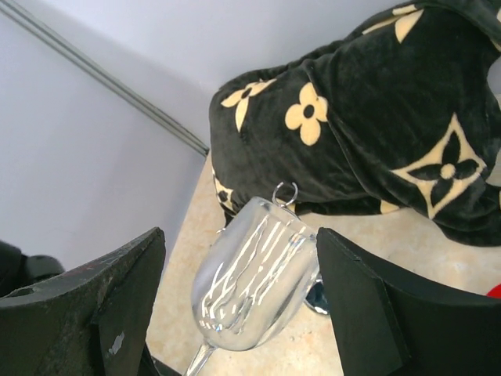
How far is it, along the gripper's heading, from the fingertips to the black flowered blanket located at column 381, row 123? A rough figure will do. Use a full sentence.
In the pointing direction, the distance still to close between the jaws and the black flowered blanket located at column 381, row 123 is 31 cm.

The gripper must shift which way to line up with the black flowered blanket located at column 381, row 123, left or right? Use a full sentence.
In the photo, the black flowered blanket located at column 381, row 123 is found to the right of the gripper.

